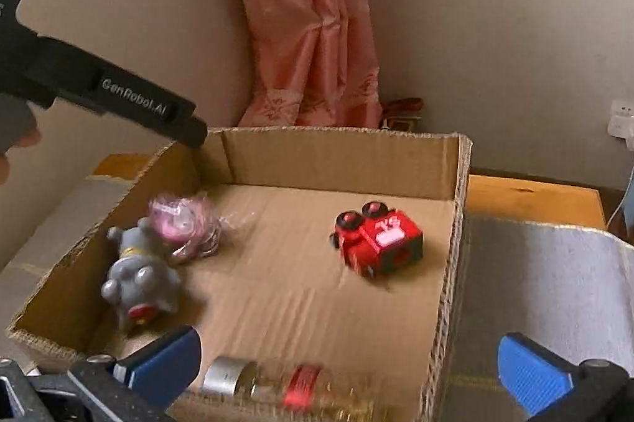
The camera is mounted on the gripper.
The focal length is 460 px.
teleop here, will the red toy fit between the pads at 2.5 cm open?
no
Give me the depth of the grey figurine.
The depth is 28.4 cm.
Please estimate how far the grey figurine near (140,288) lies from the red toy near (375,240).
I'd say 16.2 cm.
